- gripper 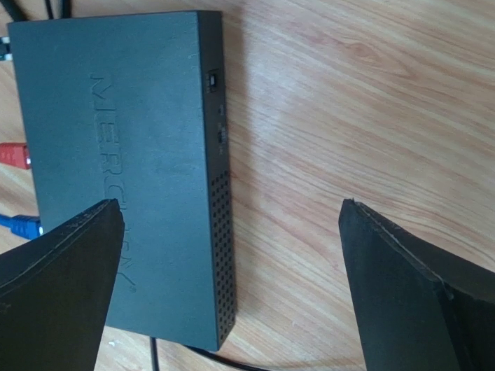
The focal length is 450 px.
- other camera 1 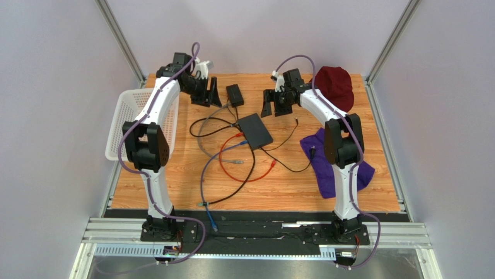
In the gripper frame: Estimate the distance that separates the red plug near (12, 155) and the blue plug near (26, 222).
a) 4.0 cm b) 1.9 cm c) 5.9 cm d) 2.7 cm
a
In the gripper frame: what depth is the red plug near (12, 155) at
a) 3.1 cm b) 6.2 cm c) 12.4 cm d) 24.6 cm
d
